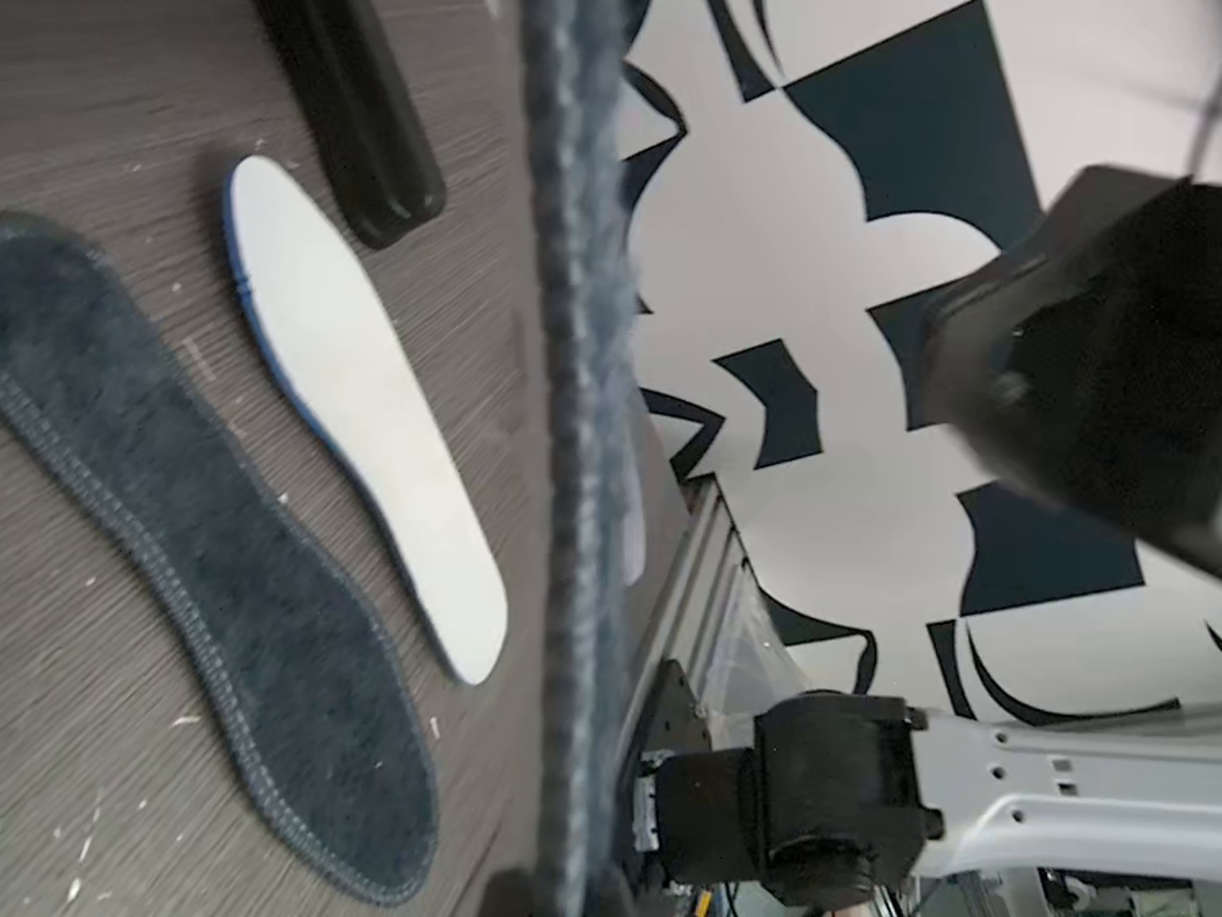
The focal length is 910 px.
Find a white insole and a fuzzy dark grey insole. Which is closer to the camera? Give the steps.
White insole: pixel (309, 300), depth ≈ 36.7 cm
Fuzzy dark grey insole: pixel (56, 346), depth ≈ 26.6 cm
Comparison: 26.6 < 36.7
Closer to the camera: fuzzy dark grey insole
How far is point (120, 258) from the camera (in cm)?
30.3
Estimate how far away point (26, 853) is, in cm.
22.9
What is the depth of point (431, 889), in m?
0.356
